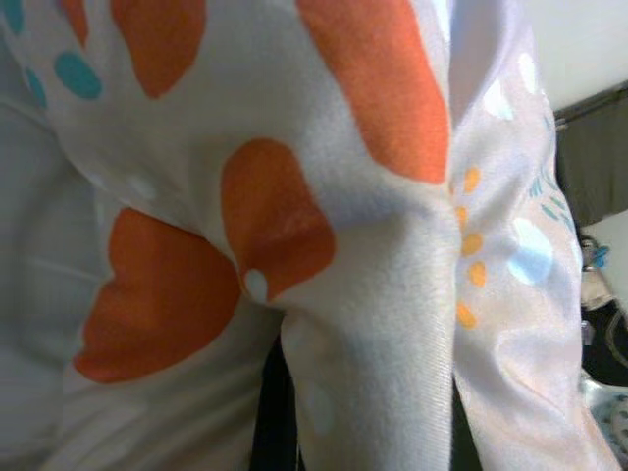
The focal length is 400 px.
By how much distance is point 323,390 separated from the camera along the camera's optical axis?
61 millimetres

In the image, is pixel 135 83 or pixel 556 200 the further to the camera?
pixel 556 200

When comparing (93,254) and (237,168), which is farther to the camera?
(93,254)

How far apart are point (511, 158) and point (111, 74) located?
0.306ft

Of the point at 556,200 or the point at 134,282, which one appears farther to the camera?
the point at 556,200

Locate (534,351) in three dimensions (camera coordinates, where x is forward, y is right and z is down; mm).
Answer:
(103, 56, 30)

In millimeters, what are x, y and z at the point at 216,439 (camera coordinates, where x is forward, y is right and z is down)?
(88, -22, 45)

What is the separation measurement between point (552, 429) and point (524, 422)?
1.1 centimetres

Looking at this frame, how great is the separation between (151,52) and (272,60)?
2.1 cm

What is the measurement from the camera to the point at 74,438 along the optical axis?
95 millimetres

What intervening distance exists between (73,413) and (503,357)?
4.12 inches

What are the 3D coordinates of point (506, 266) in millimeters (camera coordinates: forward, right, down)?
(102, 48, 8)

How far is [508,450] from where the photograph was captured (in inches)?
3.46

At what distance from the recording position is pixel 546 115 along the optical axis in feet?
0.397

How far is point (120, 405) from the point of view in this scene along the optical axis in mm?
94

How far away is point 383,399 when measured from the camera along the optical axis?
0.183 feet

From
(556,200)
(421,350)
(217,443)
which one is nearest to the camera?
(421,350)

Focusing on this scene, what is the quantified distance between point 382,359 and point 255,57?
5.1cm

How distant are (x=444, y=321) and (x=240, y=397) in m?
0.055

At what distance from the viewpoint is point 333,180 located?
6.0 cm

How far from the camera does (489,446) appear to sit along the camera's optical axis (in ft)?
0.278

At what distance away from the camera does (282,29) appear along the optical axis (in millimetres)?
62

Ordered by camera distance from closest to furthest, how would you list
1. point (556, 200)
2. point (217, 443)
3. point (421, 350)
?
1. point (421, 350)
2. point (217, 443)
3. point (556, 200)
